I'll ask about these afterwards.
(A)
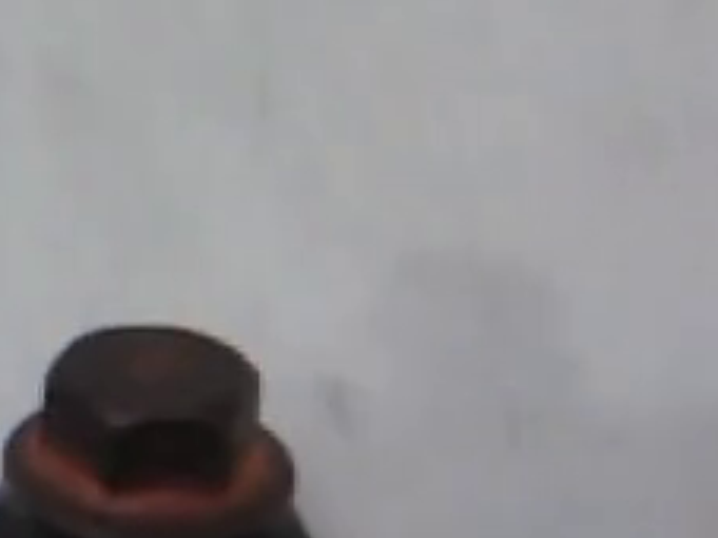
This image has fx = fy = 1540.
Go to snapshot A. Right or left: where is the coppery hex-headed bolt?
Left
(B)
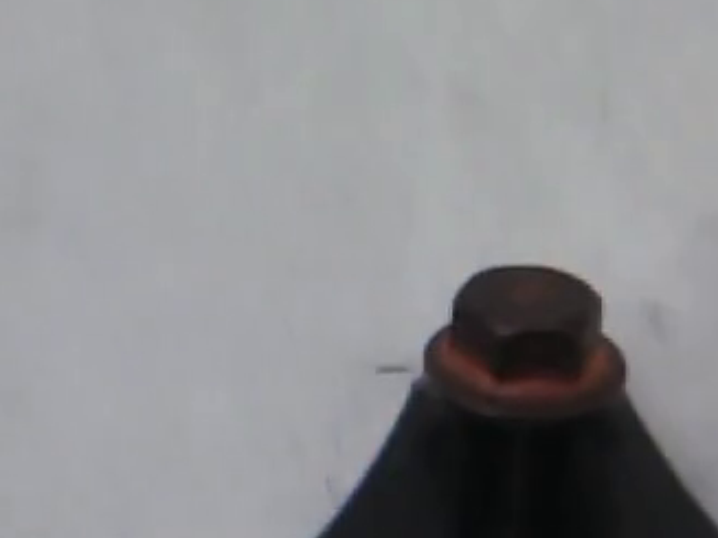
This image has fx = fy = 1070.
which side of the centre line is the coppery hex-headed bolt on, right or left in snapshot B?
Right
